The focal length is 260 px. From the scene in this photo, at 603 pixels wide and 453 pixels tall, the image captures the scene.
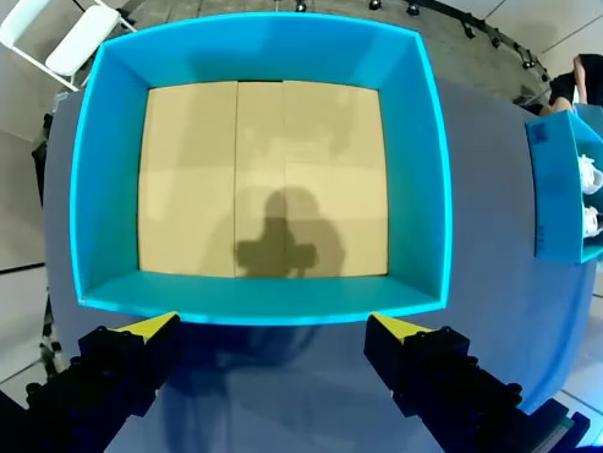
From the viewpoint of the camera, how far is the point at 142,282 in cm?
26.5

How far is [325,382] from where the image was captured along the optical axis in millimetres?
357

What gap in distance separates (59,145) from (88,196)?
0.259 meters

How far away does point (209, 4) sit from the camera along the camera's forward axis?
1.045 metres

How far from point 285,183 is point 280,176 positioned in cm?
1.0

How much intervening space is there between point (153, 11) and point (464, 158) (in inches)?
72.31

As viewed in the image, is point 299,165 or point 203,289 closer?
point 203,289

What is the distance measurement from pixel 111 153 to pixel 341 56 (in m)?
0.309

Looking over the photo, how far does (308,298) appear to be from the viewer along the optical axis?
0.843 ft

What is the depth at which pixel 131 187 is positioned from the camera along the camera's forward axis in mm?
297

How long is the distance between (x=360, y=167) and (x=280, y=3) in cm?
145.1

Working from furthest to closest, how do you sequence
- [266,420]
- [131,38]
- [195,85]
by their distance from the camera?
[266,420], [195,85], [131,38]

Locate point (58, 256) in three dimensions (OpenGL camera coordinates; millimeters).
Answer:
(-424, -58, -302)

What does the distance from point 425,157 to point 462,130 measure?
0.220m

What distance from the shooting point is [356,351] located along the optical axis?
36.0 cm

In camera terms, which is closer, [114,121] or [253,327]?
[114,121]

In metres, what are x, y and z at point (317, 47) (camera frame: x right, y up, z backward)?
(0.024, 0.211, -0.253)

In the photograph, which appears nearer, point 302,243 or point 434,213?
point 434,213

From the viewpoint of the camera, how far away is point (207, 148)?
324mm

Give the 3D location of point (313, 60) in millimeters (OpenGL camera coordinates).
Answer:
(21, 211, -282)

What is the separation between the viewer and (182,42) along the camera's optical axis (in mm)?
218

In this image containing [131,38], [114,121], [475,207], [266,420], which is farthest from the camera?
[475,207]

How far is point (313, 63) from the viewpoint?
0.943 ft
